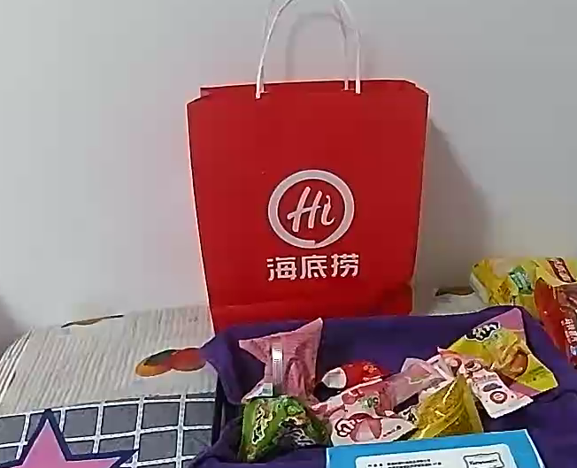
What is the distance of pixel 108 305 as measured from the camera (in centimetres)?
69.2

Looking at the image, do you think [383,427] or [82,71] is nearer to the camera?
[383,427]

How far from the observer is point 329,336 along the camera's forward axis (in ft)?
1.843

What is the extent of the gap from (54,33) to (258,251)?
1.189 feet

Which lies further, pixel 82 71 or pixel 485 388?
pixel 82 71

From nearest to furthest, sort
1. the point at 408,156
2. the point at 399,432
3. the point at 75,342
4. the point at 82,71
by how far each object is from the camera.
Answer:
the point at 399,432, the point at 408,156, the point at 82,71, the point at 75,342

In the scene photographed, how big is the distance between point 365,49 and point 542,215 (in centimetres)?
33.3

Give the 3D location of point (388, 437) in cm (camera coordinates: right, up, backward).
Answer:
(7.8, -16.2, -40.8)

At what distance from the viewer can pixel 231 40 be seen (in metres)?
0.592

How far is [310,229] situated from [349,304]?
101 millimetres

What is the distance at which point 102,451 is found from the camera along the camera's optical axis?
0.458 metres

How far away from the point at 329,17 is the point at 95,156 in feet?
0.994

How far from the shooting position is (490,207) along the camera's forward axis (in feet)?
2.267

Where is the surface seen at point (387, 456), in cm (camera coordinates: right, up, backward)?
(6.7, -15.5, -35.2)

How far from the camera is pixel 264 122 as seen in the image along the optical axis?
1.668 ft

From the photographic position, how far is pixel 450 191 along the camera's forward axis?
0.679m

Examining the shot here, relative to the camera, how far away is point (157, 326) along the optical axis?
656 mm

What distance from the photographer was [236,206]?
541 millimetres

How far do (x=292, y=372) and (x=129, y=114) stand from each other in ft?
1.166

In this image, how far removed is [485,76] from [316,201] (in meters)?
0.276

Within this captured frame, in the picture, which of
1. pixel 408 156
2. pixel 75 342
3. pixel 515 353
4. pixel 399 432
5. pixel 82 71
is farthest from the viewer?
pixel 75 342

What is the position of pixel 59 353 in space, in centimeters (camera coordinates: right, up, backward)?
(-28.4, -12.3, -61.8)

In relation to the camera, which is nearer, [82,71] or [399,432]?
[399,432]
